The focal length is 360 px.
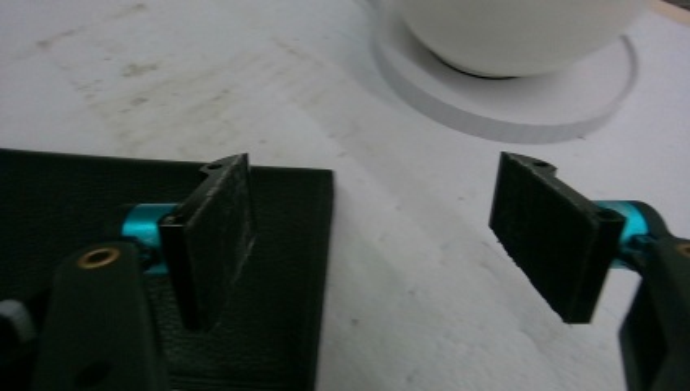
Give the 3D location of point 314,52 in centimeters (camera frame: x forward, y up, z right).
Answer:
(23.8, 9.6, -2.0)

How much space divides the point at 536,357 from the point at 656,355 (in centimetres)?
8.9

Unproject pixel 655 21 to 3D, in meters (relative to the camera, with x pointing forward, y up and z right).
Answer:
(0.269, 0.132, 0.237)

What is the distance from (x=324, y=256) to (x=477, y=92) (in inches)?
5.16

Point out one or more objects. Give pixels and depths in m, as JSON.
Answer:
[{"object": "case", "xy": [269, 269], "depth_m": 0.137}]

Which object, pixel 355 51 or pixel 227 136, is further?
pixel 355 51

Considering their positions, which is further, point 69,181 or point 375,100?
point 375,100

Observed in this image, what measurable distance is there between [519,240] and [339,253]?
0.080 meters

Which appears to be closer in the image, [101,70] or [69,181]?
[69,181]

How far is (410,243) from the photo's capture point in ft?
0.534

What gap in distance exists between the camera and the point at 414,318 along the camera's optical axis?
145 mm

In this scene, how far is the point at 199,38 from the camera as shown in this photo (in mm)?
245

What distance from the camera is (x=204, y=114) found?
0.670 ft

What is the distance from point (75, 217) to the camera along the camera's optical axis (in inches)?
5.70

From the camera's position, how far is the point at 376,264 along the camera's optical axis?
15.7 cm

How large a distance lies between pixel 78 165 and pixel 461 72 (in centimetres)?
20.7

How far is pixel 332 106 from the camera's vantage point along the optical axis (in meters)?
0.210

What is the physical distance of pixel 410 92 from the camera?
208 mm
